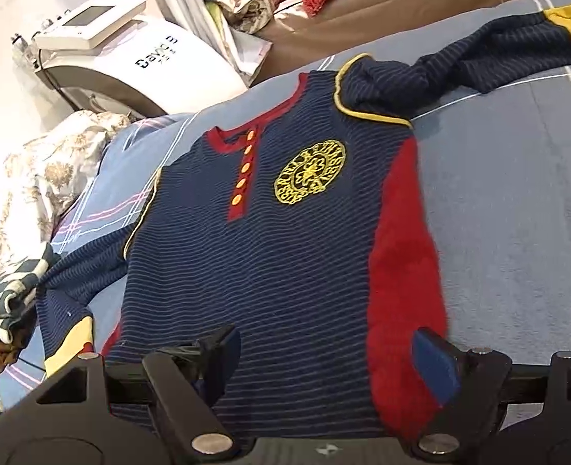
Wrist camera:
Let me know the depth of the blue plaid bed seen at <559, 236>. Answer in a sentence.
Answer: The camera is separated from the blue plaid bed seen at <559, 236> by 171 mm.
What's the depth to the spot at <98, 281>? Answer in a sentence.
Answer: The camera is separated from the spot at <98, 281> by 485 mm.
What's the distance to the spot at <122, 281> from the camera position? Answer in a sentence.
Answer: The depth of the spot at <122, 281> is 458 mm.
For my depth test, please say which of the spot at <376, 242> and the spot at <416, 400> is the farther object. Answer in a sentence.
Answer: In terms of distance to the camera, between the spot at <376, 242> and the spot at <416, 400> the larger belongs to the spot at <376, 242>.
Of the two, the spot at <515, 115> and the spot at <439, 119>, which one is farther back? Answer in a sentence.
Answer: Between the spot at <515, 115> and the spot at <439, 119>, the object deeper in the scene is the spot at <439, 119>.
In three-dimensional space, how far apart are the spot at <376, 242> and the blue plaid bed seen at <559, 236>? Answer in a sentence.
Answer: As the crow flies, the spot at <376, 242> to the blue plaid bed seen at <559, 236> is 118 mm.
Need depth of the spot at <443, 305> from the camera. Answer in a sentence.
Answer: The distance from the camera to the spot at <443, 305> is 190 mm.
